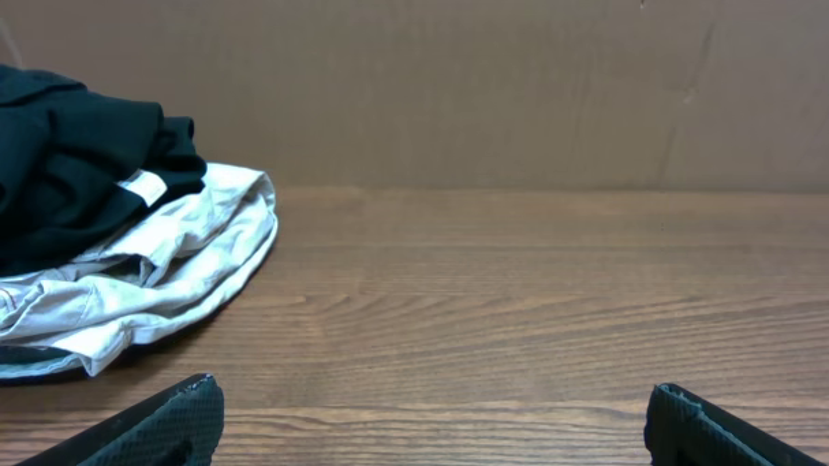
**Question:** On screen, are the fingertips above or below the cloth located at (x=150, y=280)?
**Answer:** below

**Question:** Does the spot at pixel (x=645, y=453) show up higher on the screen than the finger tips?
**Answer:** no

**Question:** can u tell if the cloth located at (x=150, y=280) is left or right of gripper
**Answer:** left

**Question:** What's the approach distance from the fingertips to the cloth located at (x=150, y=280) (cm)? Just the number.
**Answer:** 19.6

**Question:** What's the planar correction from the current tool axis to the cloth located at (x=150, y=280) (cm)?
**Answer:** left 20.3, down 8.8

